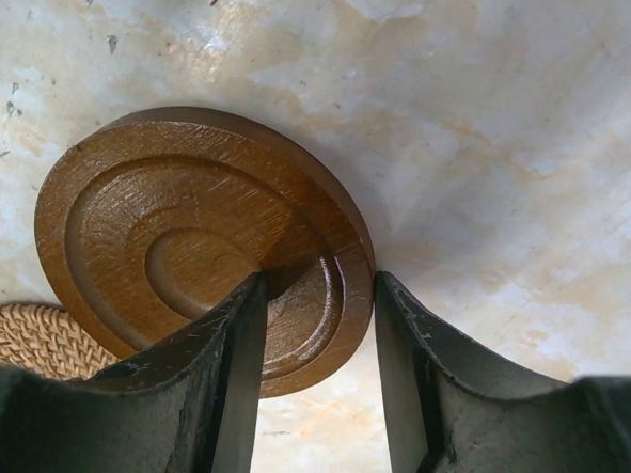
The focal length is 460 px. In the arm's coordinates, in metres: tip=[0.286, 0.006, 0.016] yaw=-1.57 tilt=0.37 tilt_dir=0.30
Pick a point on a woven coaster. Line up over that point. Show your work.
Woven coaster: pixel (30, 339)
Going straight down, the gripper lands at: (321, 283)
Error right in the picture ~ -0.117 m
Error up in the picture ~ -0.041 m
Picture right, in the arm's axes = (cos(yaw), sin(yaw)) = (cos(-1.57), sin(-1.57)) = (0.001, -1.000)
Picture up, in the arm's axes = (-sin(yaw), cos(yaw)) = (1.000, 0.001)
Move = error right * picture right + error up * picture up = -0.117 * (0.001, -1.000) + (-0.041) * (1.000, 0.001) = (-0.041, 0.117) m
Goal = tip + move = (0.286, 0.006) + (-0.041, 0.117) = (0.245, 0.123) m
Length of the move = sqrt((-0.041)**2 + 0.117**2) = 0.124 m
Already lined up (within 0.02 m)? 0.124 >= 0.02, so no
